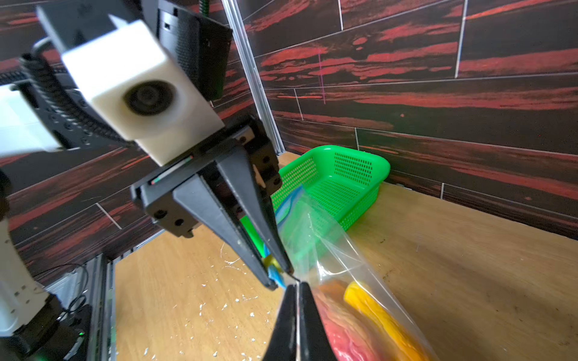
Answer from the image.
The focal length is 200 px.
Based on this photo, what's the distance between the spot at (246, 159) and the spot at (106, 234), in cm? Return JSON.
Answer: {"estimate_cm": 82.1}
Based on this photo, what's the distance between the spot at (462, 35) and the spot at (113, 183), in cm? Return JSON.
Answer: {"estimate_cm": 93.6}
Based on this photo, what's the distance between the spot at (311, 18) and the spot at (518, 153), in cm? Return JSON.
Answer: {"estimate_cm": 50.2}
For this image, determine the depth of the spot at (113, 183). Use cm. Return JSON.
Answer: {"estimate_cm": 64.8}
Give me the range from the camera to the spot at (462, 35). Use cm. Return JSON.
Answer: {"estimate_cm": 32.2}
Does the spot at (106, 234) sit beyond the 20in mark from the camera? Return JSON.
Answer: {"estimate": true}
